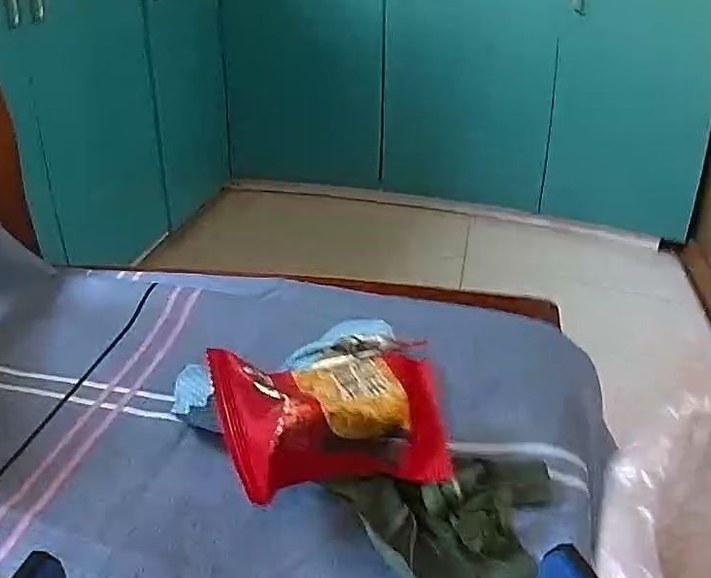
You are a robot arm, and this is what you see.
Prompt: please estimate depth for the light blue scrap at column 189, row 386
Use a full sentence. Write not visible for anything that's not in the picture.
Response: The distance from the camera to the light blue scrap at column 189, row 386 is 0.286 metres.

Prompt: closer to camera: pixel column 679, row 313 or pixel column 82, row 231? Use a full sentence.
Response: Pixel column 679, row 313 and pixel column 82, row 231 differ in depth, and the closer of them is pixel column 82, row 231.

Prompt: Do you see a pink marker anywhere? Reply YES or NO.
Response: NO

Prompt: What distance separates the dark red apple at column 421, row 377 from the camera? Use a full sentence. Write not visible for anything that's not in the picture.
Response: not visible

